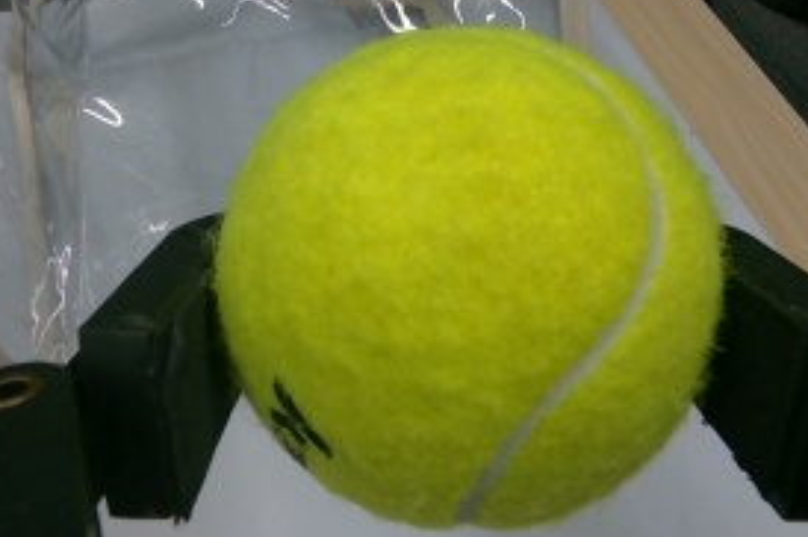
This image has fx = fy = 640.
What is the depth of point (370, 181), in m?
0.065
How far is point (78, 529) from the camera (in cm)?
4.8
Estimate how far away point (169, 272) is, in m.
0.080
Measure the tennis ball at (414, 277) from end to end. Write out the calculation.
Real size: about 5.8 cm
Endpoints: (216, 277), (721, 277)
Size in pixels = 721 - 216 = 505 px
